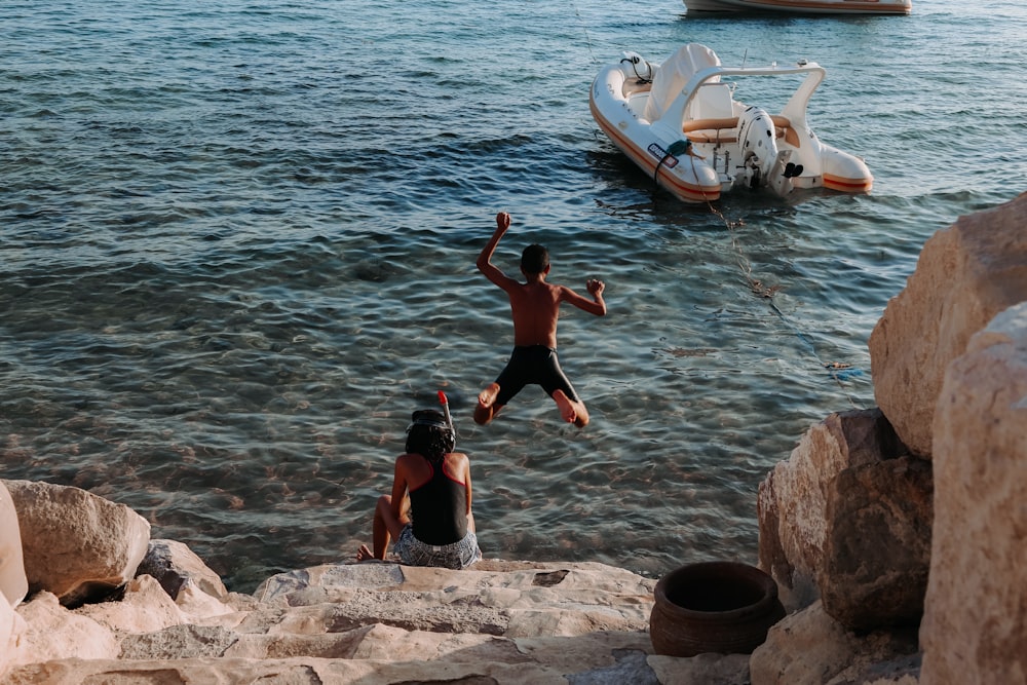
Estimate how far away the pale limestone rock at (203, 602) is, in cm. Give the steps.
Edges: (185, 581), (236, 614)
Real size: about 31.3 cm
Size in pixels = sqrt((236 - 185)^2 + (614 - 581)^2) = 61 px
Focal length: about 1050 px
Depth = focal length * real size / size in pixels = 1050 * 31.3 / 61 = 538.8 cm
